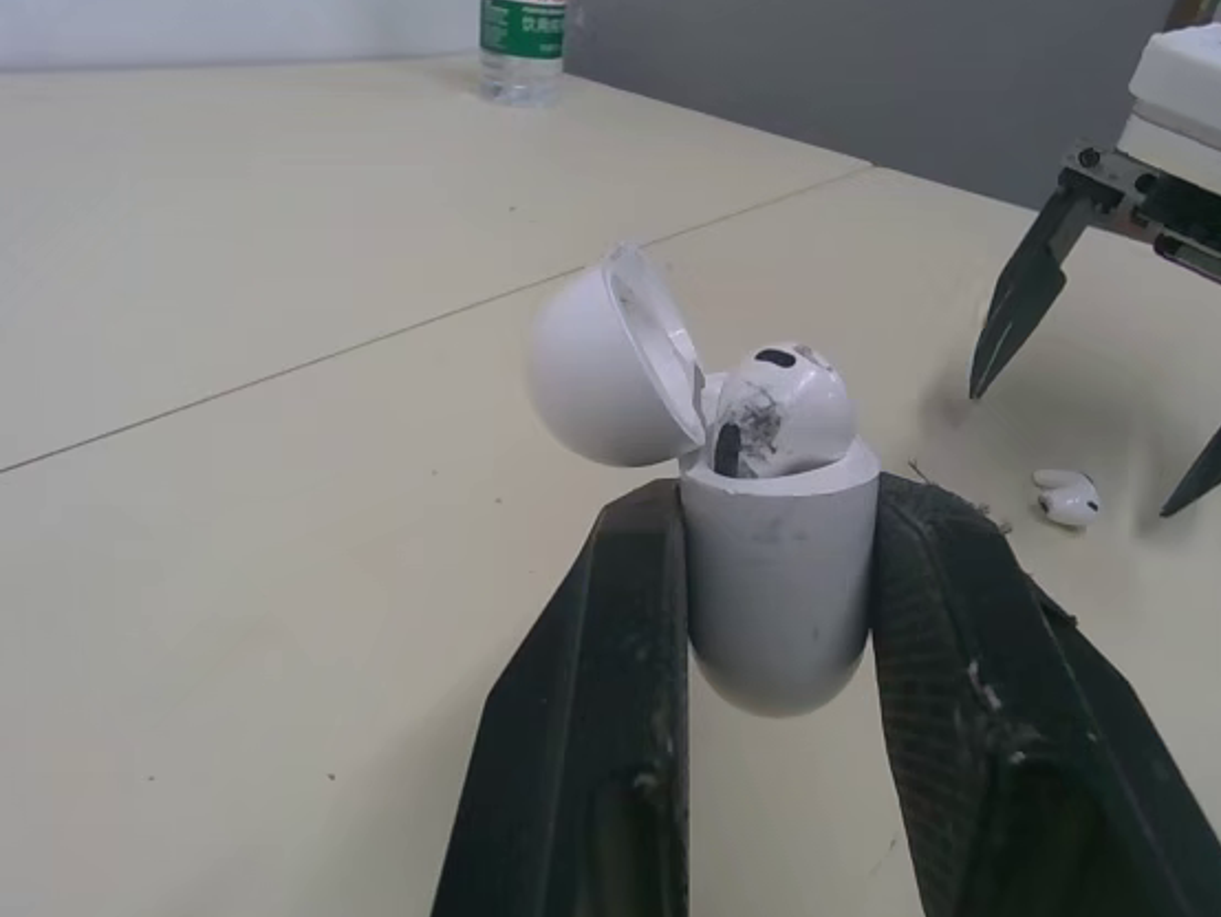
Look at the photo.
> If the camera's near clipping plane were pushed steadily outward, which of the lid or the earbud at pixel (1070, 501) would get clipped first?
The lid.
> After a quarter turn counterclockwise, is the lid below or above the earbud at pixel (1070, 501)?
Below.
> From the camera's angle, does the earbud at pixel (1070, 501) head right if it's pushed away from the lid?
Yes.
